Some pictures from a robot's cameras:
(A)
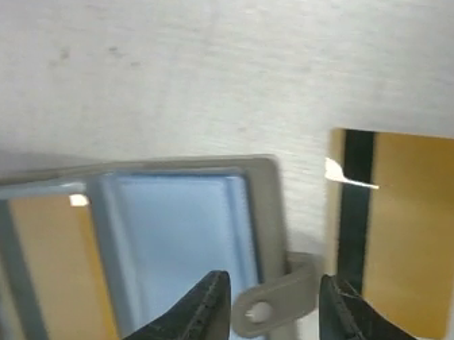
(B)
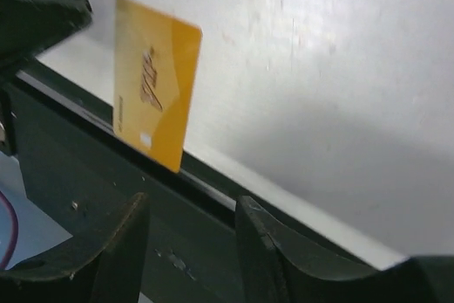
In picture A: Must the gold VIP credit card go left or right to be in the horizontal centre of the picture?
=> left
